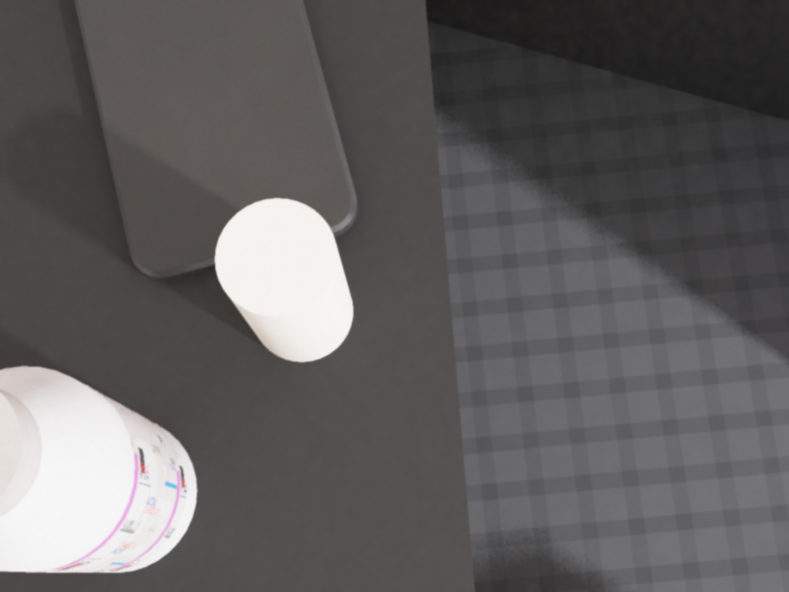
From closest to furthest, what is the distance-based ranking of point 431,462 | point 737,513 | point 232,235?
point 232,235 < point 431,462 < point 737,513

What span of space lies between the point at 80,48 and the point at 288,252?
0.468 feet

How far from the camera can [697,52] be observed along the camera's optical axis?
0.572 meters

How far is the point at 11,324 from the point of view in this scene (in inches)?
14.96

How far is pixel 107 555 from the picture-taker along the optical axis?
301mm

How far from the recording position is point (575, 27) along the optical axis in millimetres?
586

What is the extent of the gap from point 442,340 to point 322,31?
11.8 centimetres

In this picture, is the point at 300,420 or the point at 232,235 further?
the point at 300,420

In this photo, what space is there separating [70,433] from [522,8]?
1.293 feet

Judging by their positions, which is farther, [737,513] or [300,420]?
[737,513]

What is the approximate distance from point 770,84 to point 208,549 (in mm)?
380

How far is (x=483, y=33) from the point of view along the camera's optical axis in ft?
2.044

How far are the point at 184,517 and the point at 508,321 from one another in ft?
0.900

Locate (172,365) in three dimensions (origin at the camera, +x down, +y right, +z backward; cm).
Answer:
(2.3, -7.3, -37.5)

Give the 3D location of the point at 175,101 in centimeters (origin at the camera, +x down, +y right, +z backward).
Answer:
(-6.6, -7.4, -38.8)

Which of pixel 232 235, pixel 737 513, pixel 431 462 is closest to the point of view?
pixel 232 235

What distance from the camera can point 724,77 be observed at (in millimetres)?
587

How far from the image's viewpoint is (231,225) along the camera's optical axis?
31.5 centimetres

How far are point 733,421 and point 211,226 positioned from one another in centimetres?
31.7

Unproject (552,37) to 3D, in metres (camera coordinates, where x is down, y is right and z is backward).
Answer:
(-0.136, 0.083, -0.604)

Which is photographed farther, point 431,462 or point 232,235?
point 431,462

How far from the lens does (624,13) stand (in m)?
0.558

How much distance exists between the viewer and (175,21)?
0.395 meters
